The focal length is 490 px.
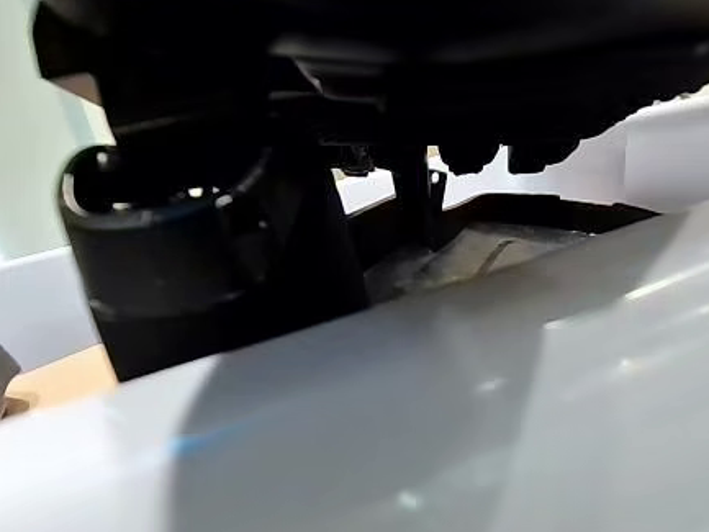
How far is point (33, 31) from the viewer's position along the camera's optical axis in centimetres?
6.8

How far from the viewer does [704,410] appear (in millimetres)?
57

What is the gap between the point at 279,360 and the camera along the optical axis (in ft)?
0.177

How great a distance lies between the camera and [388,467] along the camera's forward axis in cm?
5.2

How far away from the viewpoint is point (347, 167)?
87 millimetres

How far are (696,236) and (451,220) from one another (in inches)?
4.15

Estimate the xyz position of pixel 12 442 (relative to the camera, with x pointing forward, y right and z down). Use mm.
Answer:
(54, -34, 18)

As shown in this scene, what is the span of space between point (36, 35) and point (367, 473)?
0.222 feet

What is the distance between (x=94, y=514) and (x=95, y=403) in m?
0.011

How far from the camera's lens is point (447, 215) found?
170 millimetres

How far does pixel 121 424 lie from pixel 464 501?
1.41 inches

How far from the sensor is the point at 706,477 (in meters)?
0.056

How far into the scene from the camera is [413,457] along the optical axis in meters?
0.050

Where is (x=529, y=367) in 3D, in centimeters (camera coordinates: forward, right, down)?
(4.9, 1.8, 1.1)

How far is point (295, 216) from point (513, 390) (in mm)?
36

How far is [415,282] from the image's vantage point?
12.0 cm

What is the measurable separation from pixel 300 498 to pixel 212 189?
1.40 inches

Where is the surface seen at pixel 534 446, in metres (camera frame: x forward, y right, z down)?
(0.050, 0.019, 0.019)
